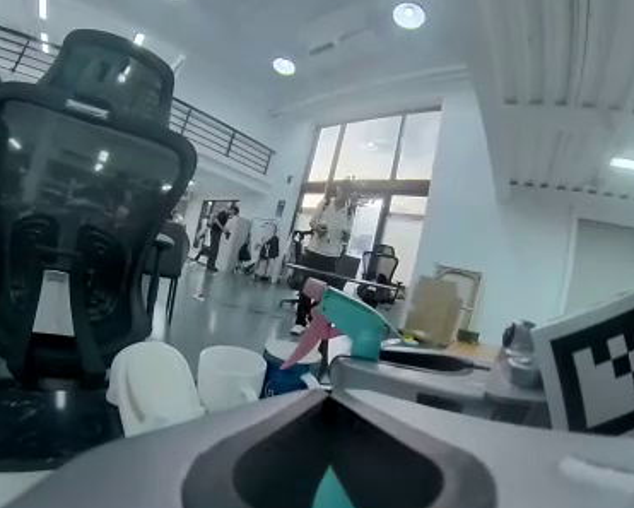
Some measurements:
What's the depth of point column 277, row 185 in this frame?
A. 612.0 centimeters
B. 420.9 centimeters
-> A
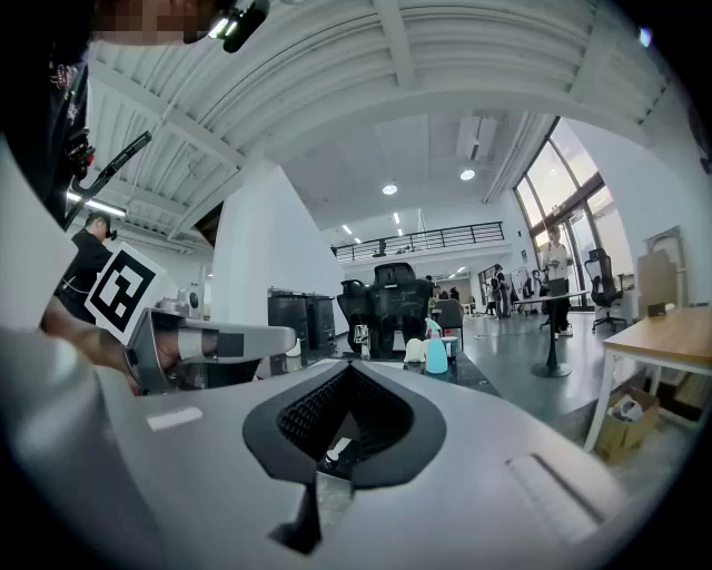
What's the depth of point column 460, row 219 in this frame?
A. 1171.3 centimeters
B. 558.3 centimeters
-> B
